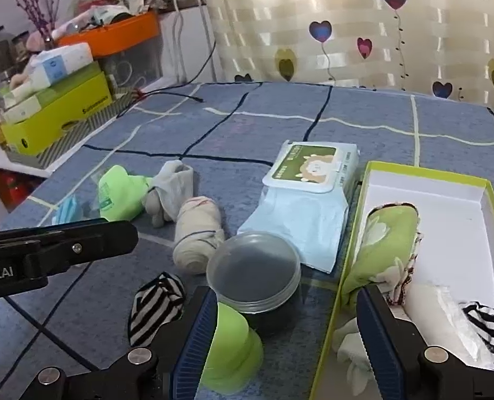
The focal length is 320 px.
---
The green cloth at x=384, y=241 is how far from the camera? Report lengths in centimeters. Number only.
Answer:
24
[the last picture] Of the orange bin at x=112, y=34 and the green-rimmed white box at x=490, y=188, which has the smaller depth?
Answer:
green-rimmed white box
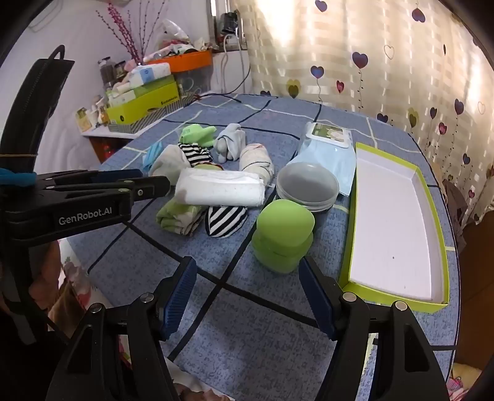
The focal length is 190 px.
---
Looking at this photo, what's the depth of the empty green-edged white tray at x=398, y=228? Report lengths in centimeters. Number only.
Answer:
21
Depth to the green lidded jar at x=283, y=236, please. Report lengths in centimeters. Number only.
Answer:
15
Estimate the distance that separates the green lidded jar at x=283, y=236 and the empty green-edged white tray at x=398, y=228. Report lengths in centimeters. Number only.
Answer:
20
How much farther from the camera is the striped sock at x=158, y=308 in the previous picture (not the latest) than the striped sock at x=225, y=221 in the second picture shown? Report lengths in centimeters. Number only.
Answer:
4
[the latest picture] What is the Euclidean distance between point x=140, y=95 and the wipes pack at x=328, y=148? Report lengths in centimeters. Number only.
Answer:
64
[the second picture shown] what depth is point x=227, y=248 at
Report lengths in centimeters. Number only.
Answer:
21
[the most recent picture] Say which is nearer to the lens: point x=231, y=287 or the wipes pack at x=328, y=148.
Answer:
point x=231, y=287
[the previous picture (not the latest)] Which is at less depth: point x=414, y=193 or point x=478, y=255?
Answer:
point x=478, y=255
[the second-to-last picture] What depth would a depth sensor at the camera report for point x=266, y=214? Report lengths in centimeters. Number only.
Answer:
28
